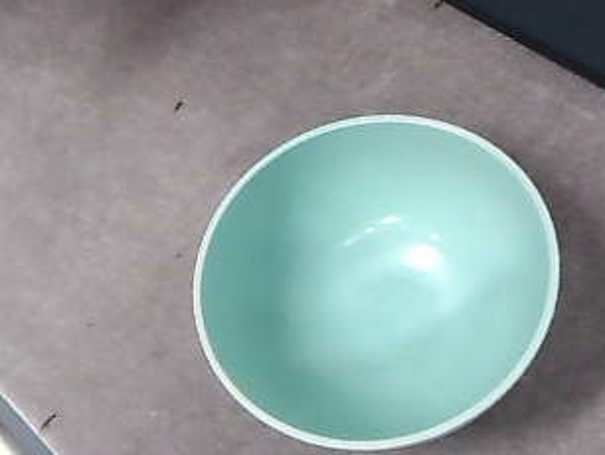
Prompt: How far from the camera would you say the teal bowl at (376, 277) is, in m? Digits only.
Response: 0.348

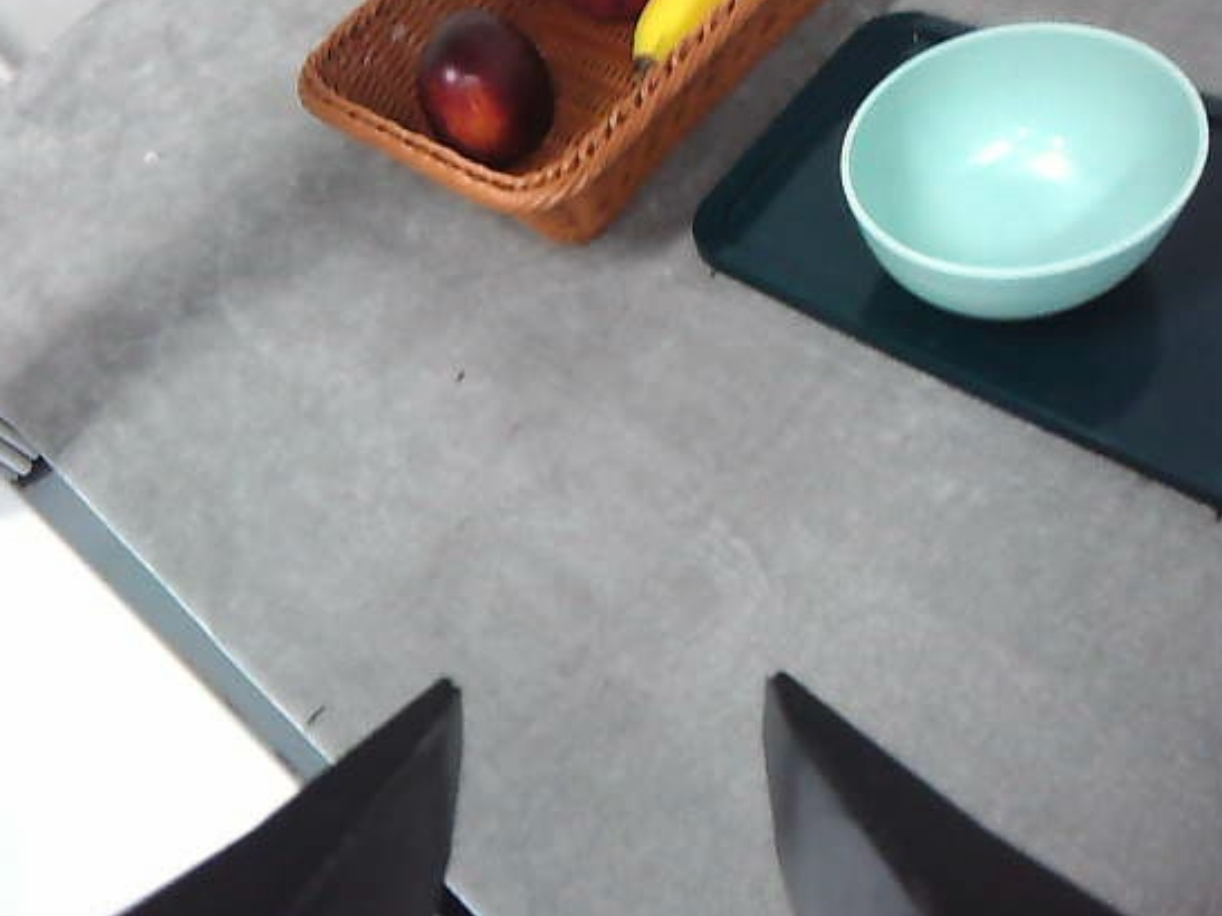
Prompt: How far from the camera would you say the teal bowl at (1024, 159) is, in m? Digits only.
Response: 0.405

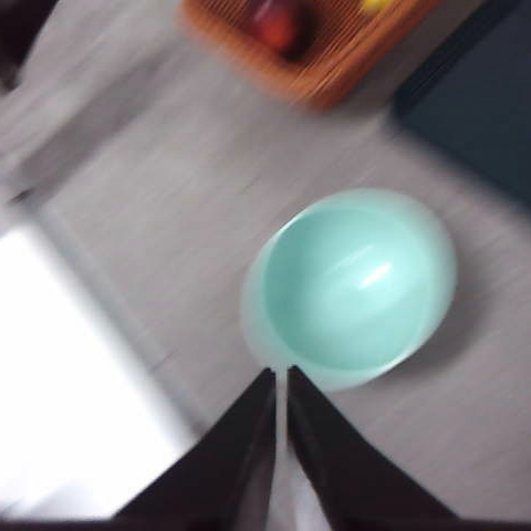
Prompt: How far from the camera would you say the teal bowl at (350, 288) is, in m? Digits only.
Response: 0.358

